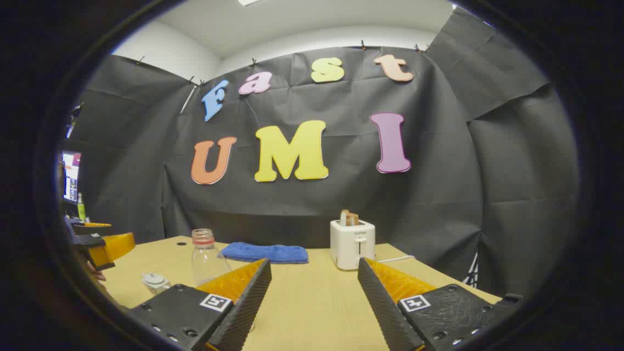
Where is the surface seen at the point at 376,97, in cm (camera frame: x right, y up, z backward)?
(31.4, 45.3, -78.3)

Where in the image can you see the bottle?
[205,253]

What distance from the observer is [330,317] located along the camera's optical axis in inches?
9.52

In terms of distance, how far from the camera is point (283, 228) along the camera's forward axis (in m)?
0.792

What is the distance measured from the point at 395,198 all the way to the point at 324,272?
1.560 feet

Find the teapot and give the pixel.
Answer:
(154, 281)

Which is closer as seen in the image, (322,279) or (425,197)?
(322,279)

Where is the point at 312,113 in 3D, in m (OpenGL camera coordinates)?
(0.005, 0.355, -0.857)

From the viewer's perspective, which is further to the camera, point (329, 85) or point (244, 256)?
point (329, 85)

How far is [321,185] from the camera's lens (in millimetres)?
796

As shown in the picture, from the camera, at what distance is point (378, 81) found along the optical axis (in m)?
0.778

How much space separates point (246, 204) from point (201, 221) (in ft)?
1.114

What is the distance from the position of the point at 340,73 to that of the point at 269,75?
1.446ft

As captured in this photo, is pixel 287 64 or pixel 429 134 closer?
pixel 429 134

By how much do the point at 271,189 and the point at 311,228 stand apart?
11.06 inches

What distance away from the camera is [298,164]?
2.745 ft

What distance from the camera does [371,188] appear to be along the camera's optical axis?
2.486 feet

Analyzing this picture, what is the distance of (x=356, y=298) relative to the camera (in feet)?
1.023

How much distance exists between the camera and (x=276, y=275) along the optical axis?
1.527 ft
